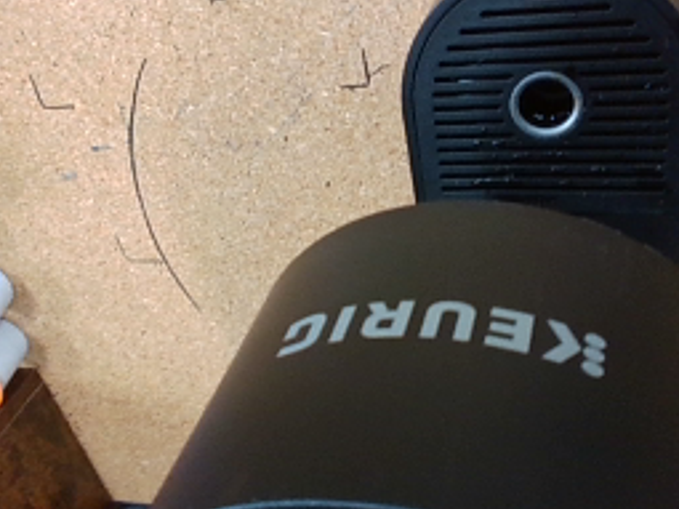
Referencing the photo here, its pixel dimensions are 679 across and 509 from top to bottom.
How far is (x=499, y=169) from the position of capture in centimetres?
34.7

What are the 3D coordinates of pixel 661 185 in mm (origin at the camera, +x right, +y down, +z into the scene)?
(132, -28, 330)

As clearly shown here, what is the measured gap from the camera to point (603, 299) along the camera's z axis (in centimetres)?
14.2

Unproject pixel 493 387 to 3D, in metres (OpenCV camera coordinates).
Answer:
(0.023, 0.020, 0.122)

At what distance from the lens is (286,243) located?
1.459 ft

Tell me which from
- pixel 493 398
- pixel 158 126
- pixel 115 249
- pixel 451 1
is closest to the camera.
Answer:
pixel 493 398

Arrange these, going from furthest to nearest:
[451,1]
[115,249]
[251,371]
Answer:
[115,249] > [451,1] > [251,371]

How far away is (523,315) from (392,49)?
0.25 meters

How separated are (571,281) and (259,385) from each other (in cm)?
5.8

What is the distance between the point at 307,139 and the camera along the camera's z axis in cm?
40.2

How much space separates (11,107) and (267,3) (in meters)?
0.17

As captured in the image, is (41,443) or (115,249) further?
(41,443)

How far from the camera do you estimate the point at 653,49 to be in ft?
0.98

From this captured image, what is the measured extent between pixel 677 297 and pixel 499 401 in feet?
0.18

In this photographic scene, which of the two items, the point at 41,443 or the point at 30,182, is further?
the point at 41,443

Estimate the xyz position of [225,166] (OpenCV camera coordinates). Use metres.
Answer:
(-0.059, -0.046, 0.426)

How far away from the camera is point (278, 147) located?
409mm

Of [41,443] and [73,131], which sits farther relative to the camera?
[41,443]

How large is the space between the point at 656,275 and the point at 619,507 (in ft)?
0.19

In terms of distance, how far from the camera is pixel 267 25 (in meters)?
0.37

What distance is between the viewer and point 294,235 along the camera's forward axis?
440mm

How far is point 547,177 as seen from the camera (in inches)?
13.52

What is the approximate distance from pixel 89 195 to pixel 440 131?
220 millimetres
